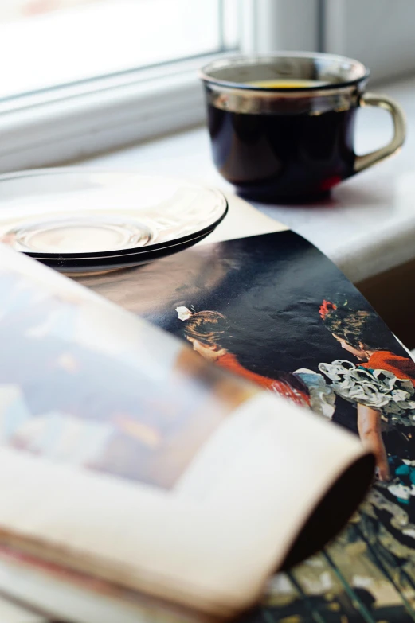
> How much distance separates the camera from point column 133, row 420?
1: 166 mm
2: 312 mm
2
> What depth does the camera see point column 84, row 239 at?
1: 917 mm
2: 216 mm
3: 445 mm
3
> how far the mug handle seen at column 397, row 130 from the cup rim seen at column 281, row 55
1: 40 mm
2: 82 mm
2
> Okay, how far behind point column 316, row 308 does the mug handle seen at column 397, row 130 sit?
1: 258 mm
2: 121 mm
2
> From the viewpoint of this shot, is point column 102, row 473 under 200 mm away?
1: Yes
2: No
2
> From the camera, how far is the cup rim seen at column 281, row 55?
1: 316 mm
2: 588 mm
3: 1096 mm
2
